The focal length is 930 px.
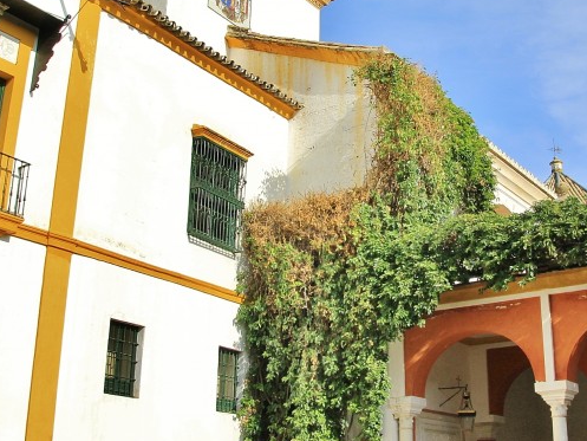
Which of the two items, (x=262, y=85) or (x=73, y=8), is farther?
(x=262, y=85)

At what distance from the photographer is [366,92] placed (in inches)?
647

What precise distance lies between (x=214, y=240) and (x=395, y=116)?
3.68 meters

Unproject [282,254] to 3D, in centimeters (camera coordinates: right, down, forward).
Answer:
(-16, 55, 1521)

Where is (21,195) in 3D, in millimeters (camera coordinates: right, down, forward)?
(-3413, -324, 12090)

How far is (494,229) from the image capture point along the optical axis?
13.5 meters

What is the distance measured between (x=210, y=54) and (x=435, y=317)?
5.68 metres

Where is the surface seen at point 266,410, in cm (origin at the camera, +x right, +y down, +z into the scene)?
(-41, 300, 1493)

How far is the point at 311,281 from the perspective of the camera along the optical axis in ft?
49.1

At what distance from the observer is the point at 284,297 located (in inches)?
587

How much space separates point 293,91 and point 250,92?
4.07 feet

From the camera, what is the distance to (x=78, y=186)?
12834mm

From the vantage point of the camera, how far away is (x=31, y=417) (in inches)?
456

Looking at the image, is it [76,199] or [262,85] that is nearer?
[76,199]

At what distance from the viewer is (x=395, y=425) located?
48.4 ft

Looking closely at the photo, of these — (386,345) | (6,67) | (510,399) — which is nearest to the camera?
(6,67)

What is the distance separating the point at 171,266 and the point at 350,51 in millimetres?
5332

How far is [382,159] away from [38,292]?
6082mm

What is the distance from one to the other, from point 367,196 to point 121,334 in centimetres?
457

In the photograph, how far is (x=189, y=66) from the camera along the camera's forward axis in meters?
15.3

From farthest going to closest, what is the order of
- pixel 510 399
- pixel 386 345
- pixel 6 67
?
pixel 510 399, pixel 386 345, pixel 6 67

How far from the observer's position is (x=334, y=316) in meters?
14.5
